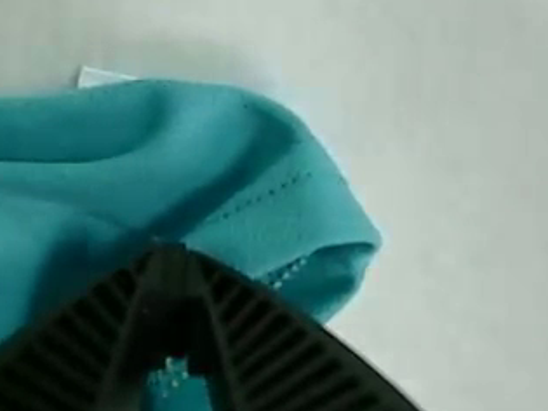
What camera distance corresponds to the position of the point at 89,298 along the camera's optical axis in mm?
112

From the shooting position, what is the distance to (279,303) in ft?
0.37

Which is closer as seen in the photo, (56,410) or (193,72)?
(56,410)

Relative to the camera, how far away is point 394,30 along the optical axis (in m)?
0.15

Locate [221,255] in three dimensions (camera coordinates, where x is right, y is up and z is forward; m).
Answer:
(-0.009, -0.009, 0.139)

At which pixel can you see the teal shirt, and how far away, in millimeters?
(0, 209), 134 millimeters

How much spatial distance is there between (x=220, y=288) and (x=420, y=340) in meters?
0.07

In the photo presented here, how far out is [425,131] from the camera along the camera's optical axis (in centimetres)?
15.5

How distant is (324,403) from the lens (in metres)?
0.10

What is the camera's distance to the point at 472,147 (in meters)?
0.16

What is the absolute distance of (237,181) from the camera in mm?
140

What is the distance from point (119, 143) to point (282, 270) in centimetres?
3.6

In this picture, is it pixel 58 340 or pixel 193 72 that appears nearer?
pixel 58 340

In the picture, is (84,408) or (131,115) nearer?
(84,408)

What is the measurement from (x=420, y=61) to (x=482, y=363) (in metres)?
0.07

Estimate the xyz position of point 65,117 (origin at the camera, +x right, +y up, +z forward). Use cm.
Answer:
(-3.6, 1.5, 13.4)

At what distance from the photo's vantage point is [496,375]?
171 millimetres

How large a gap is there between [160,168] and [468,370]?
0.08 metres
